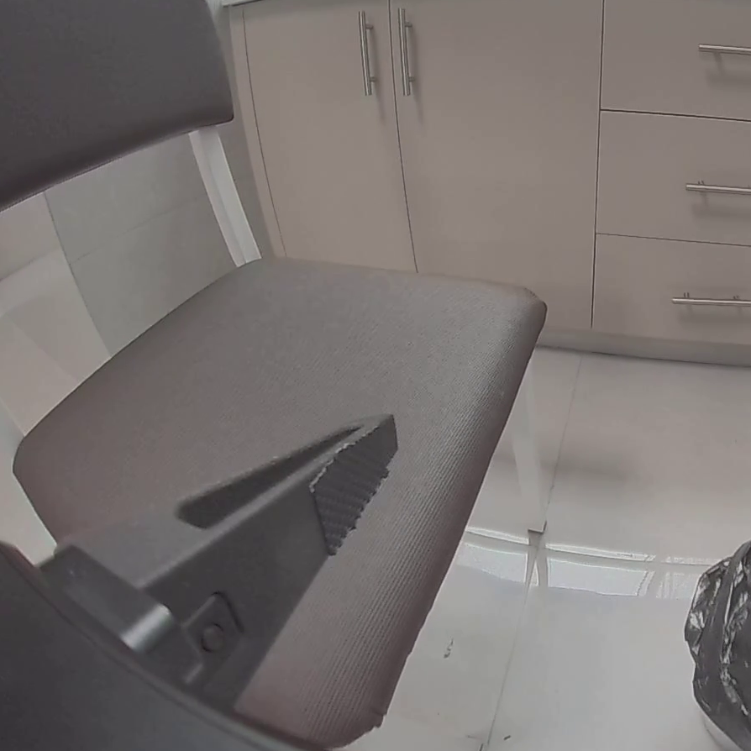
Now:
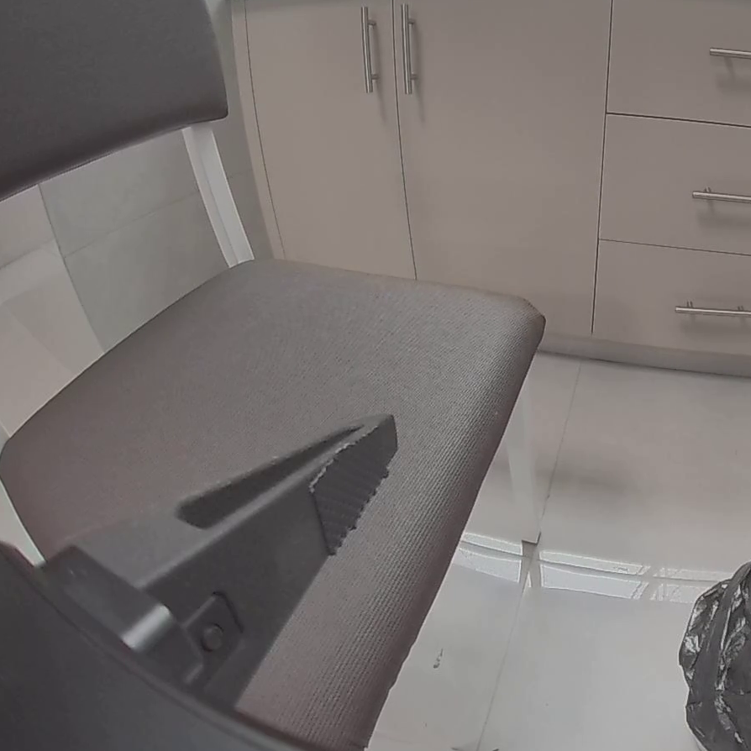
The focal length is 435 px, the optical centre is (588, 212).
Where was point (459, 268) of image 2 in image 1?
[460, 265]
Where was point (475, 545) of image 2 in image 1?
[479, 537]
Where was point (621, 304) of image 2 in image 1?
[619, 296]
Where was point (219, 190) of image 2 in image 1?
[226, 191]
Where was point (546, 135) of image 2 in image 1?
[542, 133]
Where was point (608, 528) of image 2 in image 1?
[612, 516]
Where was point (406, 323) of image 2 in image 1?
[413, 313]
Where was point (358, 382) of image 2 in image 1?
[369, 368]
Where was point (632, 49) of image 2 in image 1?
[624, 46]
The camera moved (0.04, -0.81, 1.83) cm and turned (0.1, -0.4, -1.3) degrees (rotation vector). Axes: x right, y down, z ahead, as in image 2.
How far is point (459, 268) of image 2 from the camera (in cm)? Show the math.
Match in image 1: (460, 265)
Lens distortion: small
Without the rotation = (460, 265) rotated by (-0.1, 0.4, 1.3) degrees = (462, 263)
Parallax in y = 263 - 268 = -5 px, too small to triangulate
Depth by eye ≈ 83.2 cm
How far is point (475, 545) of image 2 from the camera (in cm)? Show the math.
Match in image 1: (479, 537)
Lens distortion: too large to triangulate
Depth by eye ≈ 54.0 cm
